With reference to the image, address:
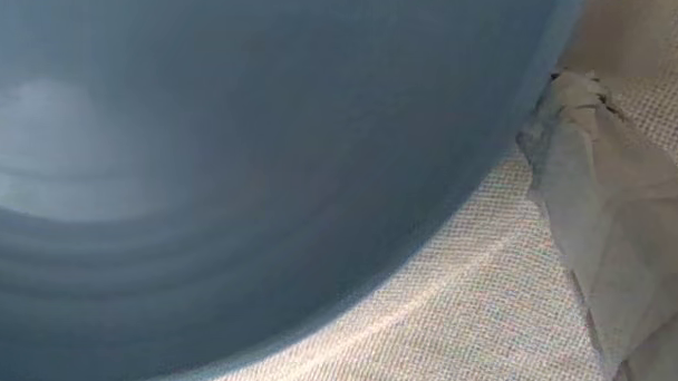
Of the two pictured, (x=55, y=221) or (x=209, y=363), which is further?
(x=55, y=221)

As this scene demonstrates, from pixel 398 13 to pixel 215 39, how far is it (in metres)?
0.035

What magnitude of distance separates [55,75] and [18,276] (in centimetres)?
4.2

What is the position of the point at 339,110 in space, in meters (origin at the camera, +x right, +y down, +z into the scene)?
(0.000, -0.014, 0.130)

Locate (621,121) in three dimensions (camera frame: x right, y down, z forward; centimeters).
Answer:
(3.5, -0.9, 10.0)

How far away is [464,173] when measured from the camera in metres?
0.103

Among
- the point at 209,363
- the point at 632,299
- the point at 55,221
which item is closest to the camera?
the point at 632,299

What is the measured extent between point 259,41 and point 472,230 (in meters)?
0.050

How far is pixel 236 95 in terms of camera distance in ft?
0.442

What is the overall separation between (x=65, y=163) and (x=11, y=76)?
23 mm

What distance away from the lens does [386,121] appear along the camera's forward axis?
0.125m

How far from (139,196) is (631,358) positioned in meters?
0.089

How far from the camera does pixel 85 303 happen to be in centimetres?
13.2

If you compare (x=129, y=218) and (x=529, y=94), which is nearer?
(x=529, y=94)

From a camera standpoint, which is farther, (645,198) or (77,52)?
(77,52)

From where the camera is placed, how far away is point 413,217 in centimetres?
10.8

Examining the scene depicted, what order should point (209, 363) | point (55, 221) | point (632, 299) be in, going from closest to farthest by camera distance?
point (632, 299), point (209, 363), point (55, 221)

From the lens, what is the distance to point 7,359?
12.4cm

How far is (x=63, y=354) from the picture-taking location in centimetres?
12.5

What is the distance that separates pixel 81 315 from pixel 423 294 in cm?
6.2

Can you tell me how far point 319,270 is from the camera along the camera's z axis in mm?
119

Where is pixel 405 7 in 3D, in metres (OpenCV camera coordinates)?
(0.011, -0.031, 0.125)

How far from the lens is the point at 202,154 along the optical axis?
0.137 meters
